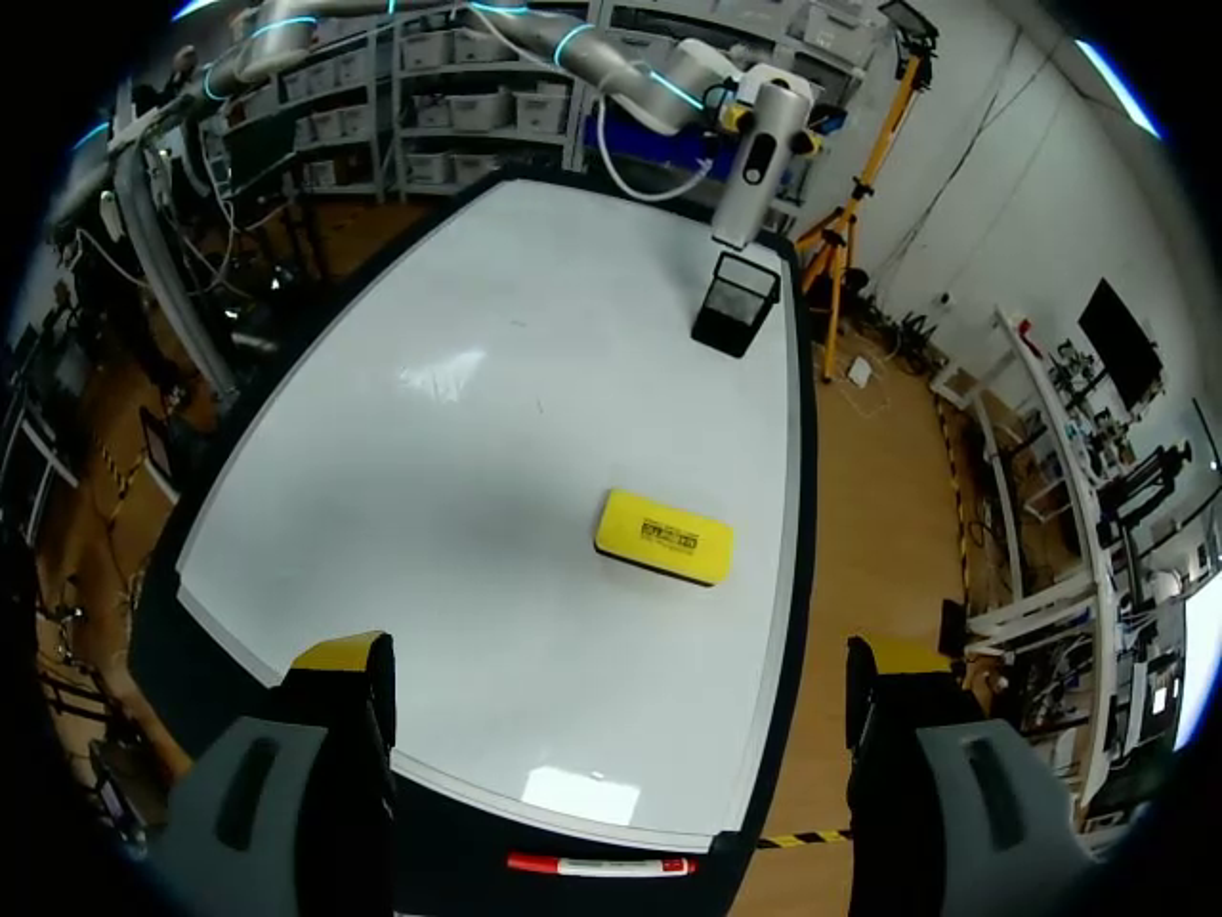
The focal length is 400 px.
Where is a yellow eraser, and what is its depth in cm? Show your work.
Position in the image: (676, 543)
Opposite edges: (602, 518), (729, 560)
Span in pixels = √((729 - 602)² + (560 - 518)²) = 134 px
True span ≈ 10.6 cm
Depth = focal length · true span / span in pixels = 400 · 10.6 / 134 = 31.6 cm
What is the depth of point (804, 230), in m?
1.908
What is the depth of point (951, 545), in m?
1.388
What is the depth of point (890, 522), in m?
1.381
